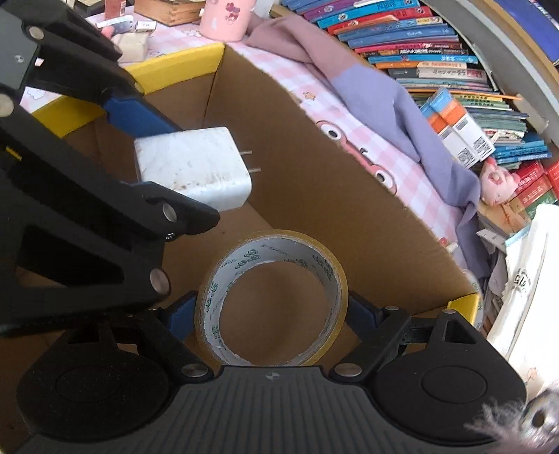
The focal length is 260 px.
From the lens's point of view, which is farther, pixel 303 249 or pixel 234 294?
pixel 234 294

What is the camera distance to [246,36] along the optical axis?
386mm

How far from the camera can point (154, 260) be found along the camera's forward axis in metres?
0.071

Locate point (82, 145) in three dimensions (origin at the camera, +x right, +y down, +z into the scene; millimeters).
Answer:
(-110, -51, 118)

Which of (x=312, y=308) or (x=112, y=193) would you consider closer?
(x=112, y=193)

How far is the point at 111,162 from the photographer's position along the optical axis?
15.1cm

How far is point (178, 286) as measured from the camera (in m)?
0.185

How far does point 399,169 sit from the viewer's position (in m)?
0.354

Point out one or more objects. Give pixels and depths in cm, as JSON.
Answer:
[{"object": "tape roll", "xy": [270, 300], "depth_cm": 20.4}]

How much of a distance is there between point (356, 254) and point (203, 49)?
0.172 meters

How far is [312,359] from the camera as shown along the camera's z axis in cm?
11.0

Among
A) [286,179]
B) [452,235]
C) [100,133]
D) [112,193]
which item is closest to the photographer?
[112,193]

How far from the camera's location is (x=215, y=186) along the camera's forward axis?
114mm

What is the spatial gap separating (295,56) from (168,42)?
218 mm

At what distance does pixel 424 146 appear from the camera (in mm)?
368

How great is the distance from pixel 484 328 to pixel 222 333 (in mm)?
313

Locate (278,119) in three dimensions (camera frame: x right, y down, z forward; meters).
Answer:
(0.005, -0.071, 0.153)
